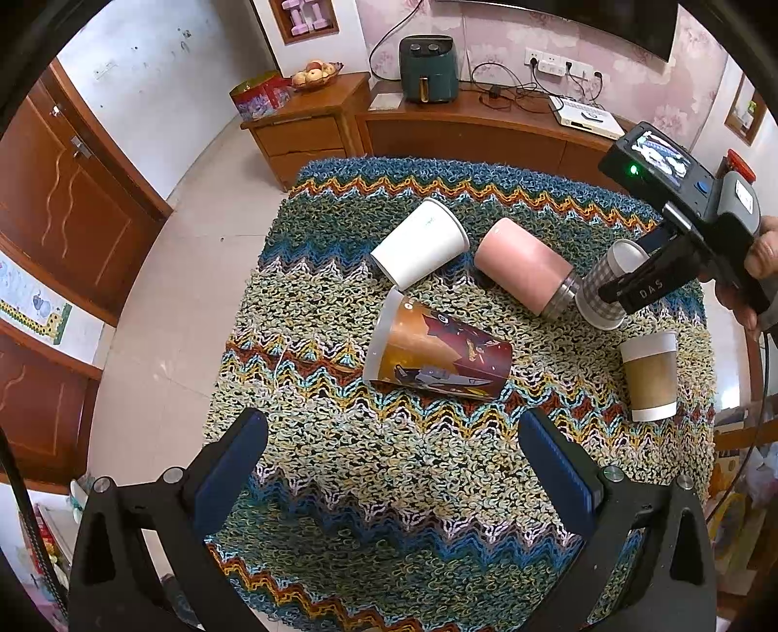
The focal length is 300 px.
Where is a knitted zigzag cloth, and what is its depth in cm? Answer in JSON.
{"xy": [390, 507], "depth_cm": 24.5}
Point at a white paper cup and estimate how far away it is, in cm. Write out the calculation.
Position in the image: (431, 236)
Edges: (384, 273), (455, 217)
Size in the image = √((455 − 384)² + (273 − 217)²) = 90 px
True size ≈ 8.9 cm
Depth = focal length × true size ÷ size in the image = 300 × 8.9 ÷ 90 = 29.7 cm
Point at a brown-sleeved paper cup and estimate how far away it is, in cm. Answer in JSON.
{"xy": [419, 347], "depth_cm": 22.6}
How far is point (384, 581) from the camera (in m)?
0.214
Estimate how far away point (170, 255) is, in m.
1.378
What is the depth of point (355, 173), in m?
0.411
